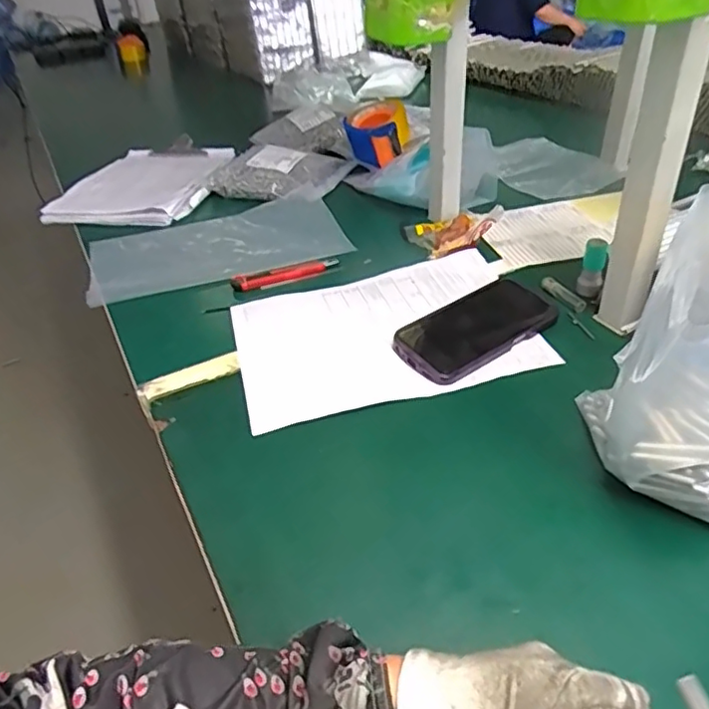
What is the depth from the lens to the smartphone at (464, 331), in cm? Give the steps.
Opposite edges: (407, 365), (542, 298)
Physical size across the line of sight ≈ 15.1 cm
Size in pixels = √((542 - 407)² + (365 - 298)²) = 151 px
Focal length ≈ 600 px
Distance = focal length × physical size / size in pixels = 600 × 15.1 / 151 = 60.0 cm
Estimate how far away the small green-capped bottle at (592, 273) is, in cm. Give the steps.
Opposite edges: (599, 238), (586, 300)
Physical size across the line of sight ≈ 6.6 cm
Size in pixels = √((599 - 586)² + (300 - 238)²) = 63 px
Distance = focal length × physical size / size in pixels = 600 × 6.6 / 63 = 62.9 cm
